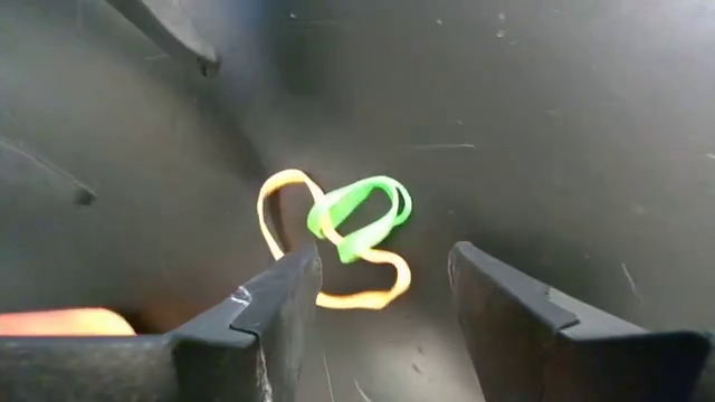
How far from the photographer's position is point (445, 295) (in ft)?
0.463

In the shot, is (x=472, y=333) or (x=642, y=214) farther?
(x=642, y=214)

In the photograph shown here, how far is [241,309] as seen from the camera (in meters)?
0.065

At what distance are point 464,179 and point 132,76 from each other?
0.566 feet

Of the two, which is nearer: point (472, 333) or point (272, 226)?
point (472, 333)

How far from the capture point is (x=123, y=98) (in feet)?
0.609

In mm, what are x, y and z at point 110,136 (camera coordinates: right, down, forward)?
(-126, -33, 185)

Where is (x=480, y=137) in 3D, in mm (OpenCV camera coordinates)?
(50, -25, 143)

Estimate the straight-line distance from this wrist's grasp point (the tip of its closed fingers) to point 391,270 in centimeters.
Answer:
3.9

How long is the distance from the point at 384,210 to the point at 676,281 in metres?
0.104

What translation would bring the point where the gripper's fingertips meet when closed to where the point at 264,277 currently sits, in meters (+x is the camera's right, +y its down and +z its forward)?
(-0.030, -0.002, -0.030)

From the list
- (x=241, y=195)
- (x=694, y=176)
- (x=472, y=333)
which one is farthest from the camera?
(x=241, y=195)

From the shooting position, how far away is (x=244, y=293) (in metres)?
0.072

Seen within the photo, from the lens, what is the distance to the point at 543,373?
6.2cm

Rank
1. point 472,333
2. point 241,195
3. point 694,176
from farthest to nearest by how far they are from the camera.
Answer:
point 241,195 → point 694,176 → point 472,333

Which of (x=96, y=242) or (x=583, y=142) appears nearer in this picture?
(x=583, y=142)

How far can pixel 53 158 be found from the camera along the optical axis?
0.193 meters

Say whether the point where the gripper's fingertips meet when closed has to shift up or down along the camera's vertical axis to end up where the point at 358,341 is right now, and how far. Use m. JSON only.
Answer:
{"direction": "down", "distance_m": 0.039}

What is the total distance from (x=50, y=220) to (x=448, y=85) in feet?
0.694

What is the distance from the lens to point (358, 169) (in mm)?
153

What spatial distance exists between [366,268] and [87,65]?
18.5cm

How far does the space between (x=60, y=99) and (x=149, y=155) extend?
0.224ft

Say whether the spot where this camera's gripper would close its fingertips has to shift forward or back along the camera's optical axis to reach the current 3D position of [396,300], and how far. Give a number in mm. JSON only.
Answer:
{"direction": "forward", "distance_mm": 36}

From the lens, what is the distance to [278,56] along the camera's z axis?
16.7 cm

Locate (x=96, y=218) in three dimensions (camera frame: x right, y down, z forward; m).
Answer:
(-0.131, 0.009, 0.183)

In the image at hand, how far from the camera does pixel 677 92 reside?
0.419ft

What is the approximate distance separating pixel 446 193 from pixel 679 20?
0.337 ft
